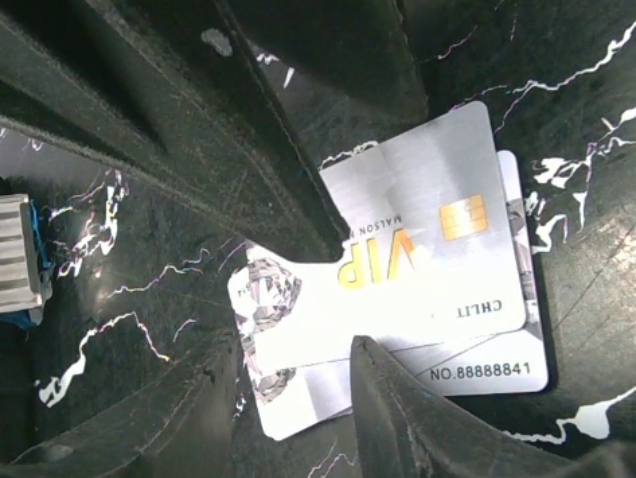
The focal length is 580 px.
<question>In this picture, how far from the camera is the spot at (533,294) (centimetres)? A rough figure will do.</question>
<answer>Roughly 13 cm</answer>
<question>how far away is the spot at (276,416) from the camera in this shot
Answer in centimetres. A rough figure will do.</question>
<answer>Roughly 17 cm</answer>
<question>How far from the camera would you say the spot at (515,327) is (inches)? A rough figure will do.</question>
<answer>Roughly 5 in</answer>
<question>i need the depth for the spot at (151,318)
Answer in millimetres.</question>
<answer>Roughly 230 mm</answer>
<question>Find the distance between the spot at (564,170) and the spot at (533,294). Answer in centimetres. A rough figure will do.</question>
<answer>Roughly 3 cm</answer>
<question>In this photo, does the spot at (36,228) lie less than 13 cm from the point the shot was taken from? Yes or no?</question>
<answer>No</answer>
